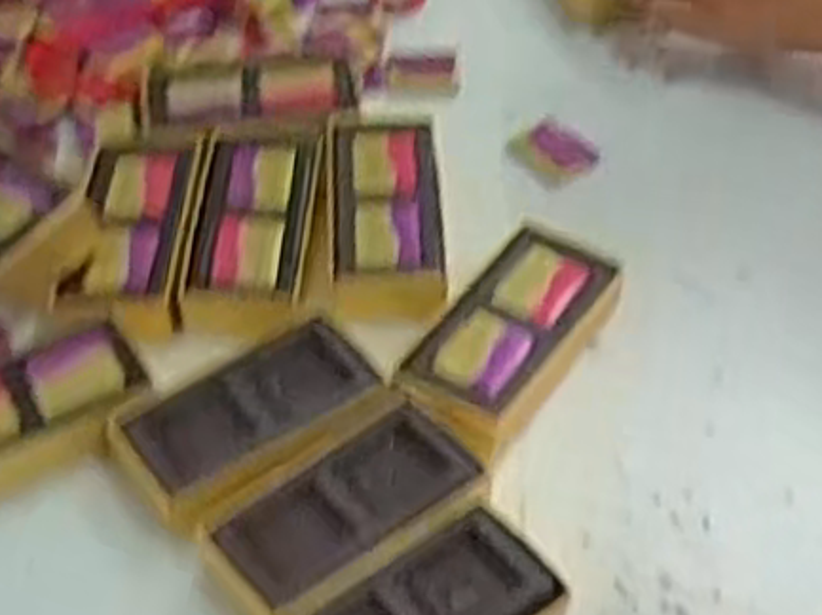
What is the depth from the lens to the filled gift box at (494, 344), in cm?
60.6
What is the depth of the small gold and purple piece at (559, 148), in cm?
70.2
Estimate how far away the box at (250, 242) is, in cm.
64.9
